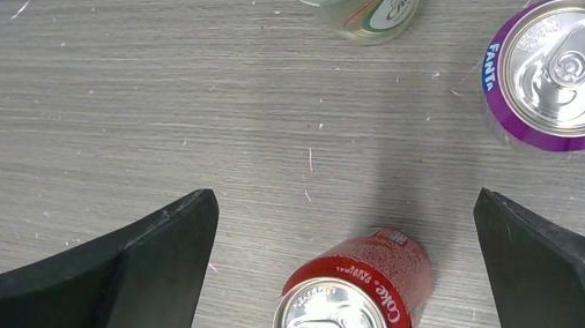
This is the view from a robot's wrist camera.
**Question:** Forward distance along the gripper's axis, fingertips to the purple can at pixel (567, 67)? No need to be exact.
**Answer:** about 5 centimeters

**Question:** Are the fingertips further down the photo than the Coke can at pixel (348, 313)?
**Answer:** no

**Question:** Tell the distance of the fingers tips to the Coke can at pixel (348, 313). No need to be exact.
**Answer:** about 7 centimeters

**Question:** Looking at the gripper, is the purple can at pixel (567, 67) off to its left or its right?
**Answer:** right

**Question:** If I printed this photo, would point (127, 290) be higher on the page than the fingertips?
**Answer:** no

